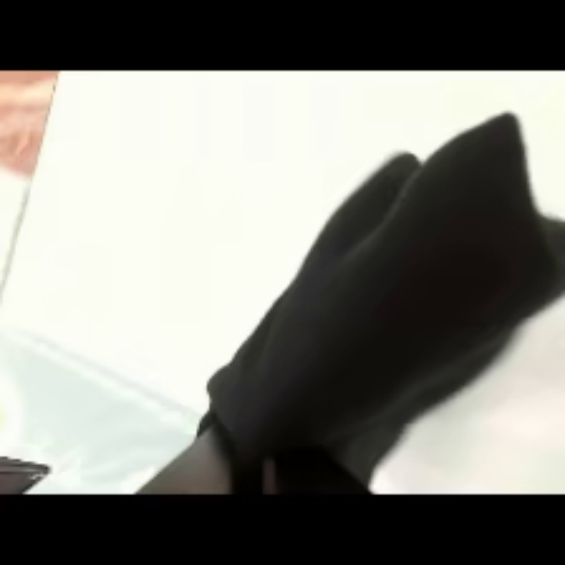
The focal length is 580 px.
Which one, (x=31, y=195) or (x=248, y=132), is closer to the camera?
(x=248, y=132)

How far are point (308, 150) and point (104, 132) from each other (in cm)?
28.4

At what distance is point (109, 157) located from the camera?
66.7 cm

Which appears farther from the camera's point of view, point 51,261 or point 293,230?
point 51,261

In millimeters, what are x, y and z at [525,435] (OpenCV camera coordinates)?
(189, 82, 391)

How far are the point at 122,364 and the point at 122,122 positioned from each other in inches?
10.77

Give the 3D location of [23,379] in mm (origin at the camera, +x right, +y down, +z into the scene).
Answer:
(-285, 85, 744)

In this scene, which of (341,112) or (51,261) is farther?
(51,261)

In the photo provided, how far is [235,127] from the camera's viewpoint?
1.832 ft

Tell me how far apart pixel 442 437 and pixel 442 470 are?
0.078ft

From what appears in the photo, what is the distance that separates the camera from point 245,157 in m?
0.549

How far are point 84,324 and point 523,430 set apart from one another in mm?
480

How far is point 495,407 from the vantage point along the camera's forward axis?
403mm

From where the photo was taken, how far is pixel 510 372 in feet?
1.306

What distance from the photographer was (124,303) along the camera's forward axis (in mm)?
640

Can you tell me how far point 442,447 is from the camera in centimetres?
42.3

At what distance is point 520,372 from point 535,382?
0.011 metres

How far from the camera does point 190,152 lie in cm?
59.3

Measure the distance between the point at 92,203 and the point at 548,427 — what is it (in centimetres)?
52.9

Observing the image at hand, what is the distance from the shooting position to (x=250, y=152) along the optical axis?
546 mm

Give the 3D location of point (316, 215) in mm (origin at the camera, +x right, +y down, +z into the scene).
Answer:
(61, -85, 498)
